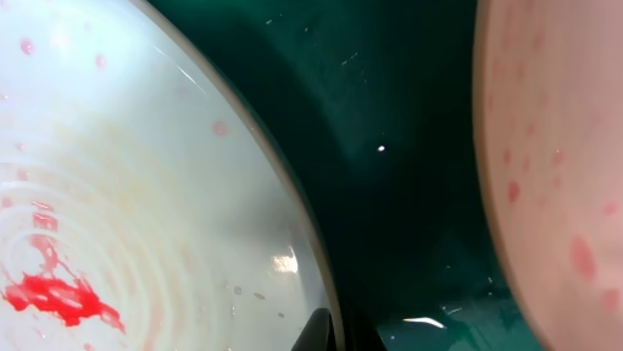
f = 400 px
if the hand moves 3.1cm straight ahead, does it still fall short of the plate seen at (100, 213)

No.

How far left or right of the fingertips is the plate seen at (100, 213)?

2.4in to the left.

